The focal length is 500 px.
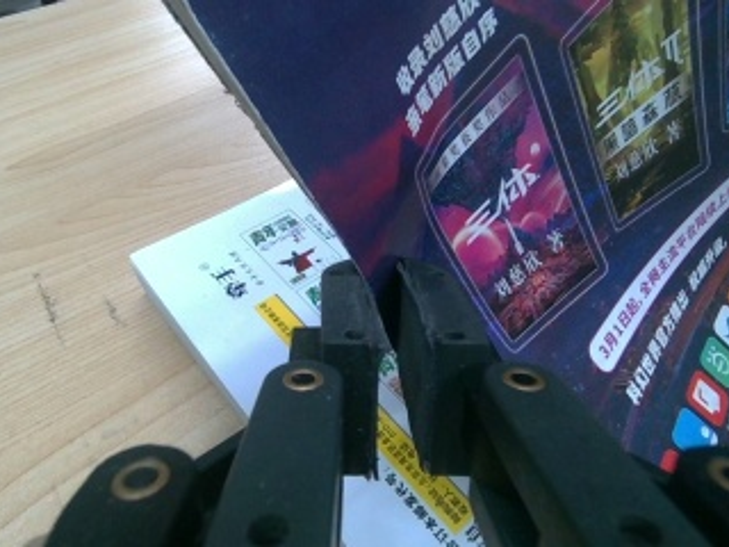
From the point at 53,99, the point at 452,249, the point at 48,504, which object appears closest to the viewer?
the point at 452,249

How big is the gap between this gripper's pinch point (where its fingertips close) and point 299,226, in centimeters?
9.4

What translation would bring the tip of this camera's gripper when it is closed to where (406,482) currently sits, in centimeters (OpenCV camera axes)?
(1.0, 5.1, 2.6)

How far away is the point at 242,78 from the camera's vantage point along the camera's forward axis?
6.6 cm

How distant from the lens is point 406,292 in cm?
8.9

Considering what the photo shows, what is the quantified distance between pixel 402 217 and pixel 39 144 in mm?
251

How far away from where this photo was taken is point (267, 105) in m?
0.069

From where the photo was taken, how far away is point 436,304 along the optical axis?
3.26 inches

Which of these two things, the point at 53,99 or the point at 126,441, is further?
the point at 53,99

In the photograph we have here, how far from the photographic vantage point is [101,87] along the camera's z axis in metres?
0.291

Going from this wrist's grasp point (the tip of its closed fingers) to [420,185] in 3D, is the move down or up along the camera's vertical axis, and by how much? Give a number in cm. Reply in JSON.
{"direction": "up", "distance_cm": 2.4}

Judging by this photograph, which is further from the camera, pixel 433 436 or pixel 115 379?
pixel 115 379

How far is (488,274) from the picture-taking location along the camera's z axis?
0.109m

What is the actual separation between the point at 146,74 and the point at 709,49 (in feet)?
0.951

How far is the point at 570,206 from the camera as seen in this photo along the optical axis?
0.390 ft

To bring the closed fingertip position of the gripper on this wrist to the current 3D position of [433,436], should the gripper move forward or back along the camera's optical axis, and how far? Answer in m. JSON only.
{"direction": "back", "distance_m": 0.037}

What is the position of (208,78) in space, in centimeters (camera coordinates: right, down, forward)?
(-9.7, -12.1, 30.1)

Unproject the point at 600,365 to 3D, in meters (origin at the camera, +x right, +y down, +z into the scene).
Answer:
(0.065, 0.026, 0.142)

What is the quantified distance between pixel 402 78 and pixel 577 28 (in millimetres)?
43

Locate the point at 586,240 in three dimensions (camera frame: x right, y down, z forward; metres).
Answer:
(0.055, -0.008, 0.126)

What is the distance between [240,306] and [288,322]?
0.018 meters

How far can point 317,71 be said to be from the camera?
0.241 feet

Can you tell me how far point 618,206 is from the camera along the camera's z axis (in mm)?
130

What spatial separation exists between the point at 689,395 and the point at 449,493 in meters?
0.082

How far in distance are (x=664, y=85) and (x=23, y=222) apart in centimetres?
25.1

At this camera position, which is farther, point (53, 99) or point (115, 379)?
point (53, 99)

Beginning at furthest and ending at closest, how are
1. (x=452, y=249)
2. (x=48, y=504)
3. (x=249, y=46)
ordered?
(x=48, y=504) → (x=452, y=249) → (x=249, y=46)
